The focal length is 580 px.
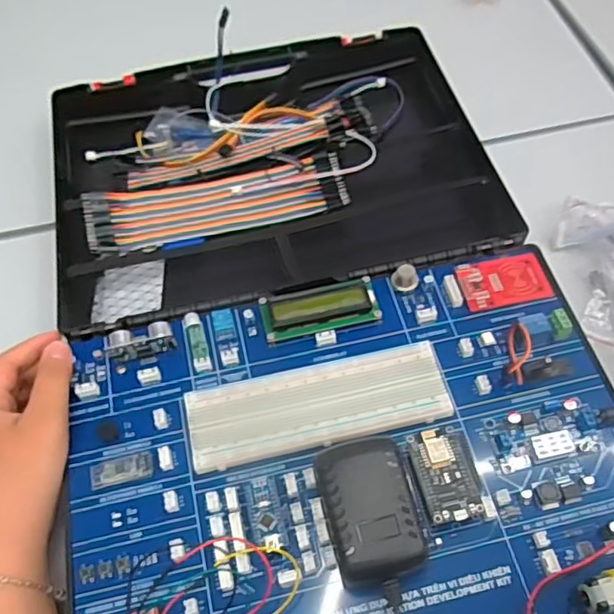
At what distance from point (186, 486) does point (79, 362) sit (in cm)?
12.1

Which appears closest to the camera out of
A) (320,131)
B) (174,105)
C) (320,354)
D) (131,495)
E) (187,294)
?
(131,495)

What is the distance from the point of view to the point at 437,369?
37.6 cm

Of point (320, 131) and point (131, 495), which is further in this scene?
point (320, 131)

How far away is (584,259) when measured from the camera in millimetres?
476

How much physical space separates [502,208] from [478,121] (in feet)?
0.68

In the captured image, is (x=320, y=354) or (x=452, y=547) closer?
(x=452, y=547)

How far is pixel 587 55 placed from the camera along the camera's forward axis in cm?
64.1

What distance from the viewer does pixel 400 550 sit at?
28.4cm

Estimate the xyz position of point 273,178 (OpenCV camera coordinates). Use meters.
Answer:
(-0.026, -0.101, 0.525)

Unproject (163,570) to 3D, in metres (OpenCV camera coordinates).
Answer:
(-0.083, 0.152, 0.314)

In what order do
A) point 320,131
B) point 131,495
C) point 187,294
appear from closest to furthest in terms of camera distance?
point 131,495 < point 187,294 < point 320,131

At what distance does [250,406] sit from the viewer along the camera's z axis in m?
0.37

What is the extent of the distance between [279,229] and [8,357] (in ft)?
0.72

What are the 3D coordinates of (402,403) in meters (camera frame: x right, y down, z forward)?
(0.061, 0.063, 0.362)

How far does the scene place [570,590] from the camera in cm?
28.9

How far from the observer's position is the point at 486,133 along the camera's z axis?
65.7 centimetres

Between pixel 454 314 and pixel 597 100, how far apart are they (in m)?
0.34

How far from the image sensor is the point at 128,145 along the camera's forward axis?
1.943 feet

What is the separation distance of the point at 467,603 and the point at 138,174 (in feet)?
1.48

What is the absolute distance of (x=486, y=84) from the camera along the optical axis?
0.67 metres

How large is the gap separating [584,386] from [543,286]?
0.271 feet

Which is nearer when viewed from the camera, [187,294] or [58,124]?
[187,294]
